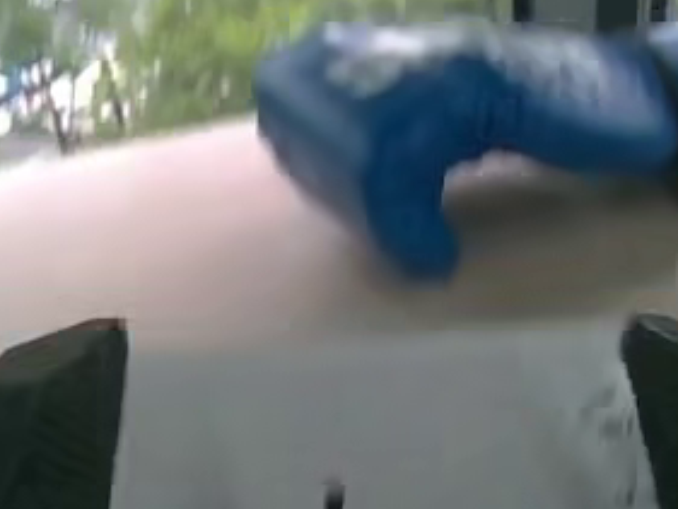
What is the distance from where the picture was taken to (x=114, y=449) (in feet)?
0.29

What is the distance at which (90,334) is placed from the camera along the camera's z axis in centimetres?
9.2

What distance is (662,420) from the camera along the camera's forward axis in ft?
0.31

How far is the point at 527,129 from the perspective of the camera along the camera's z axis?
388 mm

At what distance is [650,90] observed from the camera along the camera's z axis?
407 mm

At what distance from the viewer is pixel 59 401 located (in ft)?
0.25

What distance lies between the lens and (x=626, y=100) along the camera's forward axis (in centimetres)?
40.1

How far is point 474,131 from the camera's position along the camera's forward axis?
0.38 m
